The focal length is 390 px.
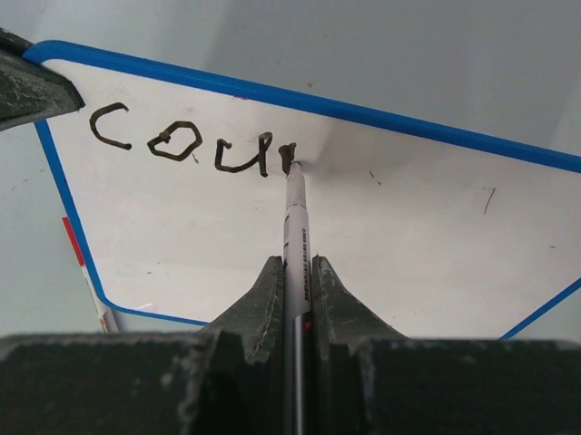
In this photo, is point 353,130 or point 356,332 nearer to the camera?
point 356,332

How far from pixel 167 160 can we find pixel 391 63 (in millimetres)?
239

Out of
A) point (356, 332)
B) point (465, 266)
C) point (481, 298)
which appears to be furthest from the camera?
point (481, 298)

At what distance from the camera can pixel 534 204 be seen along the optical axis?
18.3 centimetres

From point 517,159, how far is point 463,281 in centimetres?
9.4

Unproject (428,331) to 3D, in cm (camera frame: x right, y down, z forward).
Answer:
(10.0, 8.2, 27.8)

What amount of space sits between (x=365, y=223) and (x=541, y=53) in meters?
0.282

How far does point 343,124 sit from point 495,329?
0.657ft

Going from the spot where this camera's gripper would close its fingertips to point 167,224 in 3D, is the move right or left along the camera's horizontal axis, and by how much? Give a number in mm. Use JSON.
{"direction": "left", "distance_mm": 73}

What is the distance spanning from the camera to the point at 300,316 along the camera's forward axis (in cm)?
10.7

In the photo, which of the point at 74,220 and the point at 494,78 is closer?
the point at 74,220

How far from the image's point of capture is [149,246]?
239 mm

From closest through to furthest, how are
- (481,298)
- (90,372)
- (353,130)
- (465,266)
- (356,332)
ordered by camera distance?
(90,372) < (356,332) < (353,130) < (465,266) < (481,298)

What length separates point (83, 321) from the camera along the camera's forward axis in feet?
1.052

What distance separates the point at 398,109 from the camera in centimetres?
34.0

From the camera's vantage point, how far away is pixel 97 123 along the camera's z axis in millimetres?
173

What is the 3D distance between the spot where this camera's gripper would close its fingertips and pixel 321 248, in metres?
0.076

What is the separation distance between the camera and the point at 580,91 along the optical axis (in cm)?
34.8

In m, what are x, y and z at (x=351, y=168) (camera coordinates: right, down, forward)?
(0.028, -0.023, 0.180)

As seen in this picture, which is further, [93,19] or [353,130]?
[93,19]

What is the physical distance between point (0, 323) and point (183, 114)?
0.274 meters

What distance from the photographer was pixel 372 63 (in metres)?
0.340

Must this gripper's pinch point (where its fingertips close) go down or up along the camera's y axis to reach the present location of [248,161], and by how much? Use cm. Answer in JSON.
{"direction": "up", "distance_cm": 4.4}

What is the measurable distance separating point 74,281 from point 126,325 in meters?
0.055

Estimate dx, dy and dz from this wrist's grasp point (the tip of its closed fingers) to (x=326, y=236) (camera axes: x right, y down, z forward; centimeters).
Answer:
(1.6, -0.8, 6.6)

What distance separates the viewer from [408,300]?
25.4cm

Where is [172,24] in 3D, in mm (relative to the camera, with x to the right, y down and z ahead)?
(-100, -164, 333)
